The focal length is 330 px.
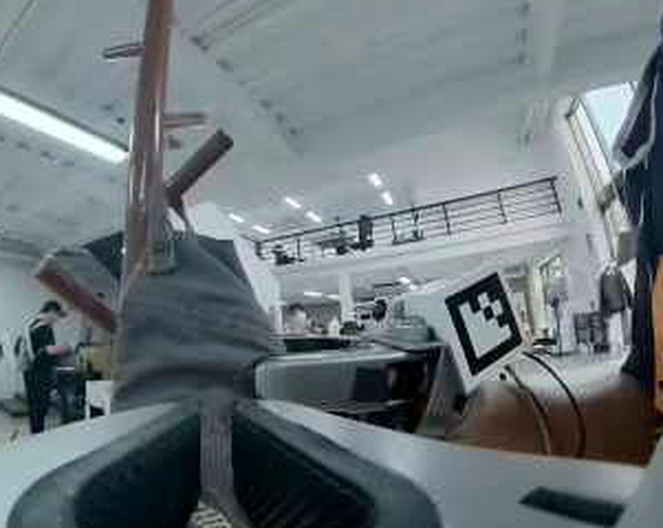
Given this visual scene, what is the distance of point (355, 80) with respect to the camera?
2.656m

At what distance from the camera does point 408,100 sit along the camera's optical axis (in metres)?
2.956

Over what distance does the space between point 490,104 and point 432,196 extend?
1878mm

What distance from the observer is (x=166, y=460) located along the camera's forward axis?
8.1 centimetres

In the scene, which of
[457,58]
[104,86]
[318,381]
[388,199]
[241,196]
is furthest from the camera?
[388,199]

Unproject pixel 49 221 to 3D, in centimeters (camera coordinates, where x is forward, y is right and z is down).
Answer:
(384.6, -426.5, -61.6)

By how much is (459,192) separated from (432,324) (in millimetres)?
4686

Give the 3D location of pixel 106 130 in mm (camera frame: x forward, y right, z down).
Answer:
(2531, -2097, -1305)

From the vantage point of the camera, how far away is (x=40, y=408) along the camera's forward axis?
2248 mm

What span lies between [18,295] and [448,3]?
6146 millimetres

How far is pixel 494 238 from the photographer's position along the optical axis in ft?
14.727

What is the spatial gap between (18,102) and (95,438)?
8.553 ft

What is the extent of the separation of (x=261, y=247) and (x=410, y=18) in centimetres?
329.7

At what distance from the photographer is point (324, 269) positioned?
448.1 centimetres

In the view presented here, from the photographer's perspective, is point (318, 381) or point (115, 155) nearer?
point (318, 381)

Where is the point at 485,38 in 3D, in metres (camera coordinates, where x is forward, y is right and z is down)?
(2.329, 1.315, -1.686)

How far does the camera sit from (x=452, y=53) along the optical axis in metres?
2.469

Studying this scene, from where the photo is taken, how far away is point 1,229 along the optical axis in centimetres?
332.6

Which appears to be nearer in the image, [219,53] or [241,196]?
[219,53]

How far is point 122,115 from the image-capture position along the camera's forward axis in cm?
238.5

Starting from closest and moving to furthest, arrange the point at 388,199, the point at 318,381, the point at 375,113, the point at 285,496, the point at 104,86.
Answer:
the point at 285,496 < the point at 318,381 < the point at 104,86 < the point at 375,113 < the point at 388,199

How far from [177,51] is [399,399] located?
2.315m

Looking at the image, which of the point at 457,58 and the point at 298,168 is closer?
the point at 457,58
